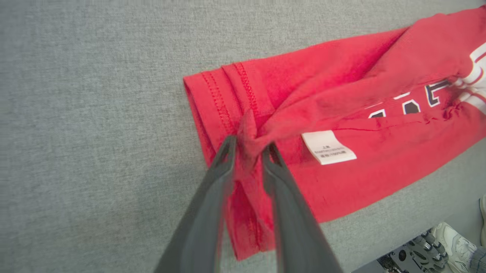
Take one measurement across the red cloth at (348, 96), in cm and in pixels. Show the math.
True size ≈ 14.7 cm
Endpoints: (333, 40), (378, 199)
Size in pixels = √((378 - 333)² + (199 - 40)²) = 165 px
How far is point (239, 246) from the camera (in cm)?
12.8
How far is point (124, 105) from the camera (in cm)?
11.6
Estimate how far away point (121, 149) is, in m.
0.11
